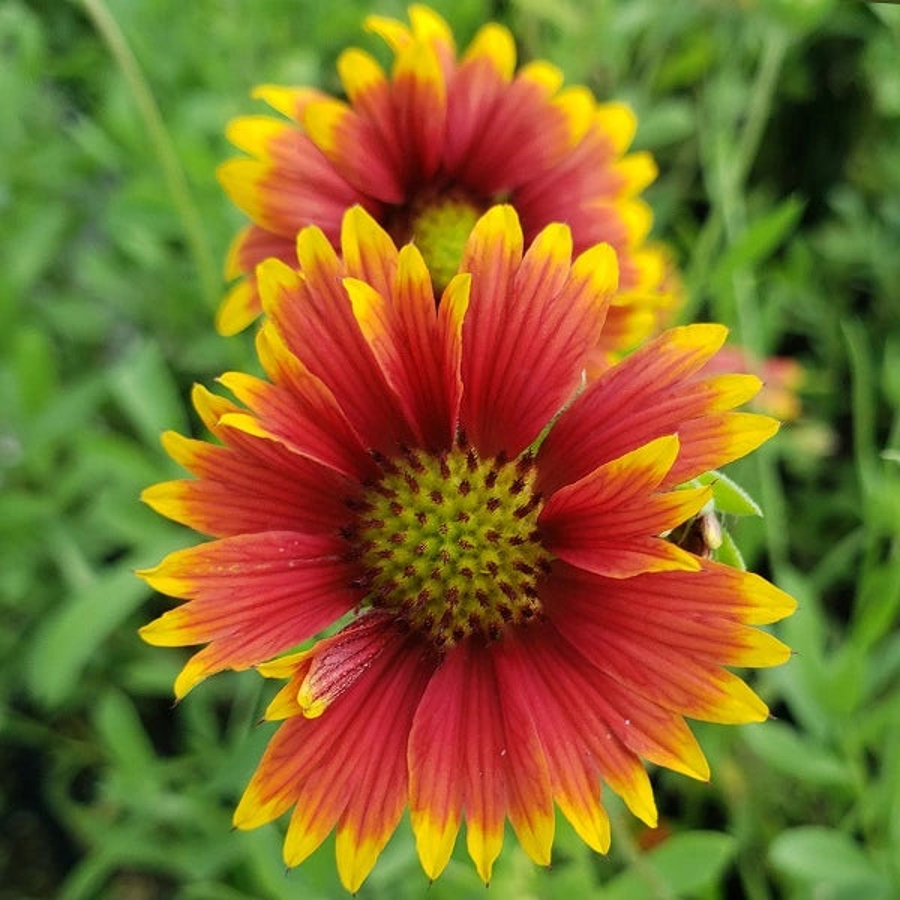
1. Looking at the flower center disc @ (453, 543), how wide is it? Answer in metres.
~0.022m
2. What is the maximum extent of the flower petal @ (345, 764)? Answer in metres.
~0.025m
3. Where along the depth axis is the flower petal @ (345, 764), counting from the camera? Answer in metres.
~0.156m
4. Let's figure out how wide the flower petal @ (345, 764) is. Answer in metres.
~0.014m
5. What's the minimum gripper opening that fits around the green leaf @ (84, 627)? Answer in metres.
~0.013m
